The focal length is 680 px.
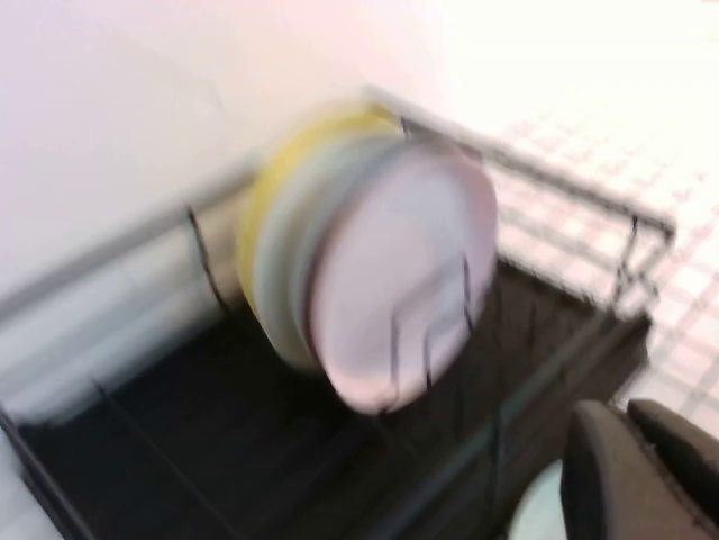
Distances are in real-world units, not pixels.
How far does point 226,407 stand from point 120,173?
0.20 m

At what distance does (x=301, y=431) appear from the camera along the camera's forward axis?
0.54 m

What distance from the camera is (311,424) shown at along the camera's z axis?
0.55 m

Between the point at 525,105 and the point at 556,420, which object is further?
the point at 525,105

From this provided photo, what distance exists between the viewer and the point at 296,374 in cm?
58.6

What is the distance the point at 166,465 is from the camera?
0.52 m

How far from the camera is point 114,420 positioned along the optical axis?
55.7 cm

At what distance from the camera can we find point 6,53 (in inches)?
16.53

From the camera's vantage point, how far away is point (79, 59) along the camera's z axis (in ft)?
1.49

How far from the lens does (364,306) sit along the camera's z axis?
485 millimetres

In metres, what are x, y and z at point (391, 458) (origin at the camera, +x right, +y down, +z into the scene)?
(0.022, 0.138, 0.518)

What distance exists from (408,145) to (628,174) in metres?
0.47

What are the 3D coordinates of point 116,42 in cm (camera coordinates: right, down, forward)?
(-16.7, -16.0, 47.0)

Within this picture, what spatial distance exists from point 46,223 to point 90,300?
88mm

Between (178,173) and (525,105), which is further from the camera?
(525,105)

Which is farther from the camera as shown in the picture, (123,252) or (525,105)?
(525,105)

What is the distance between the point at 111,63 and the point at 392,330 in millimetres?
274

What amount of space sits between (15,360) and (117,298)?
8.8cm

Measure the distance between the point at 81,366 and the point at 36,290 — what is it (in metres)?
0.09

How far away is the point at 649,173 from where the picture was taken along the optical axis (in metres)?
0.83

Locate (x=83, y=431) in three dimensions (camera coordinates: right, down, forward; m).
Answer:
(-0.222, 0.124, 0.550)
